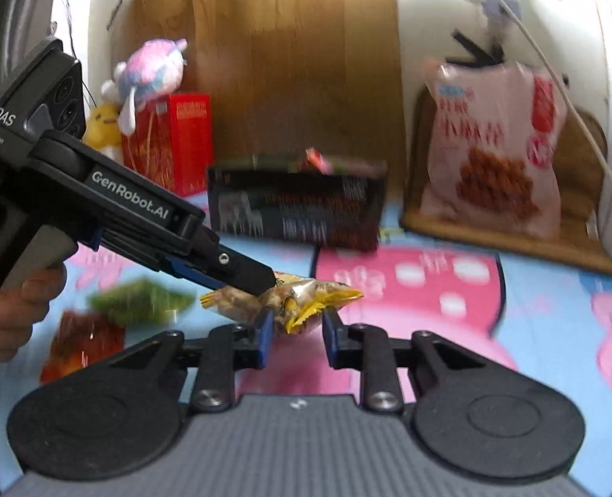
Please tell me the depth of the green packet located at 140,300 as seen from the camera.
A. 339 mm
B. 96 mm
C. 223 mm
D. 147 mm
C. 223 mm
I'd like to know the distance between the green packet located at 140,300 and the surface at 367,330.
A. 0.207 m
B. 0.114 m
A. 0.207 m
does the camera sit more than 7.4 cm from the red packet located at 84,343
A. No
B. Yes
B. Yes
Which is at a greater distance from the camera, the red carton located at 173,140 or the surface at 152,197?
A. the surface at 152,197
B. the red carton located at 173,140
B. the red carton located at 173,140
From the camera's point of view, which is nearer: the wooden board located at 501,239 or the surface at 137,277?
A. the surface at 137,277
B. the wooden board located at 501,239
A. the surface at 137,277
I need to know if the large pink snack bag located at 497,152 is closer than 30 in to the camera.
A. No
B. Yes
B. Yes
